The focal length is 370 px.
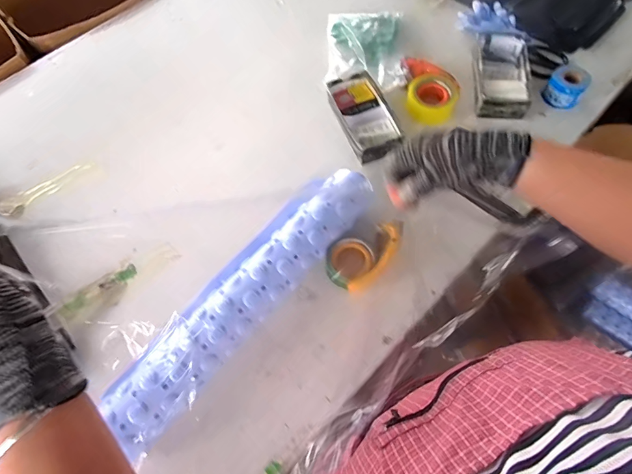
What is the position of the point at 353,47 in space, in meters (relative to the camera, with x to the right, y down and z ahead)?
(0.098, -0.501, 0.978)

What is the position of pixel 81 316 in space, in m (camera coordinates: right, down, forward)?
(-0.422, 0.143, 0.664)

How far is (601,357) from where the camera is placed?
0.295 m

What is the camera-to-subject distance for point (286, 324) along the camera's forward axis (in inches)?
26.31

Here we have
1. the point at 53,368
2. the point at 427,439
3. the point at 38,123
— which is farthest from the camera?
the point at 38,123

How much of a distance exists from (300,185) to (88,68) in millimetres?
759

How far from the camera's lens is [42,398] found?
0.826 feet

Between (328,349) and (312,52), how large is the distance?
0.763 m

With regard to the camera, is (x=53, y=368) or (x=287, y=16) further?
(x=287, y=16)

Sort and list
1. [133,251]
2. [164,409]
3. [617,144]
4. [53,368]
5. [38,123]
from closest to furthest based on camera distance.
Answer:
[53,368] < [164,409] < [133,251] < [38,123] < [617,144]

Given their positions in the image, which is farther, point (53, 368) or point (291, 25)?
point (291, 25)

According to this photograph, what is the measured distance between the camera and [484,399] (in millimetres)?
311

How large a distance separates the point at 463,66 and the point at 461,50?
4.9cm

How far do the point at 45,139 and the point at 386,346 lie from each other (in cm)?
96.9

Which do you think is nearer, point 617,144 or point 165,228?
point 165,228

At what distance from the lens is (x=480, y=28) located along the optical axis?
3.209 ft

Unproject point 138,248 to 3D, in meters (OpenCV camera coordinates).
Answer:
(-0.367, 0.024, 0.765)

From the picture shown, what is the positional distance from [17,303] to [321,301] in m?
0.479

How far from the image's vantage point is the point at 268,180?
0.840 metres

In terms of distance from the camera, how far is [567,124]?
2.791 ft

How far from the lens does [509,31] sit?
3.062ft

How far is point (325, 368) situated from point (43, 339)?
449 millimetres

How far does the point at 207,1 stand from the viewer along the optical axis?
113.6 centimetres
